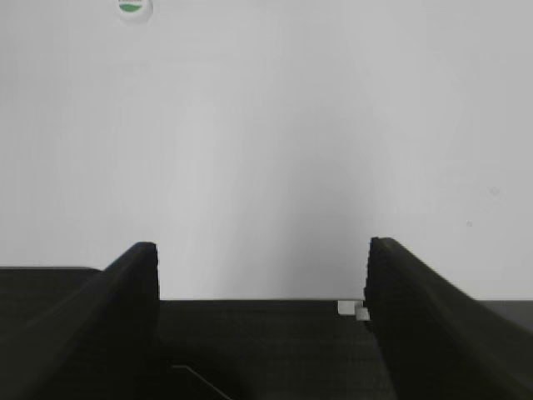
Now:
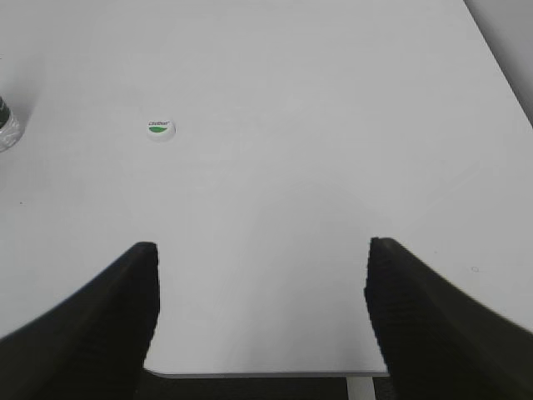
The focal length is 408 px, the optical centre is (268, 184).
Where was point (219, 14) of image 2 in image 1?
out of view
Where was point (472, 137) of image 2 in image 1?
[522, 28]
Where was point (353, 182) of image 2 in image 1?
[374, 86]
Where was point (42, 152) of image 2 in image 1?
out of view
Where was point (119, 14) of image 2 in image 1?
out of view
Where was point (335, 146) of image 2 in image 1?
[355, 38]
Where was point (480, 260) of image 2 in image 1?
[510, 182]
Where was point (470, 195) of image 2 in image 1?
[509, 104]
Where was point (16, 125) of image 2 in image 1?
out of view
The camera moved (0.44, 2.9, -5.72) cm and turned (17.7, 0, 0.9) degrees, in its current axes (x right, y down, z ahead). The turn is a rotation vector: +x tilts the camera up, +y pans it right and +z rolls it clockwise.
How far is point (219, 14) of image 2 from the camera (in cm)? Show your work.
In image 1: out of view, so can't triangulate
Depth by eye ≈ 62.8 cm
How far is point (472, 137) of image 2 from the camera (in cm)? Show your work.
In image 1: (522, 28)
Lens distortion: small
Without the rotation = (522, 28) rotated by (-17.7, 0, -0.9) degrees = (504, 157)
Parallax in x = 504 − 472 = 32 px
Pixels from centre = 504 − 268 = 236 px
Depth = (focal length × move right − pixels from centre × move ahead) / parallax = (408 × 0.44 − 236 × (-5.72)) / 32 = (179.52 − (-1349.92)) / 32 = 1529.44 / 32 = 47.8 cm
